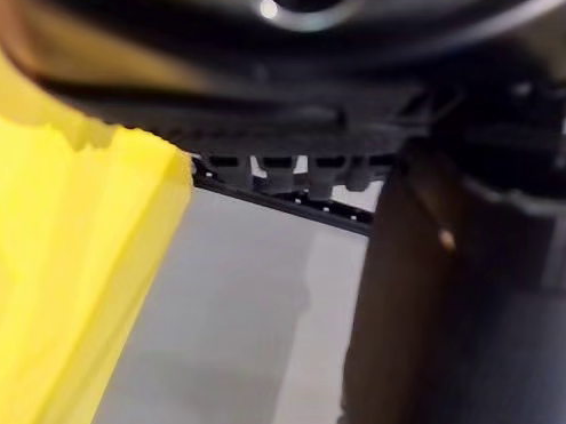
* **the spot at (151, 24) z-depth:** 4.5 centimeters
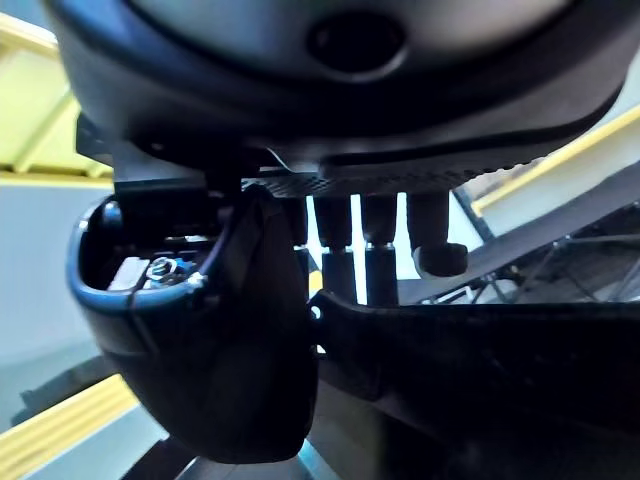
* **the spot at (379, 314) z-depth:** 7.1 centimeters
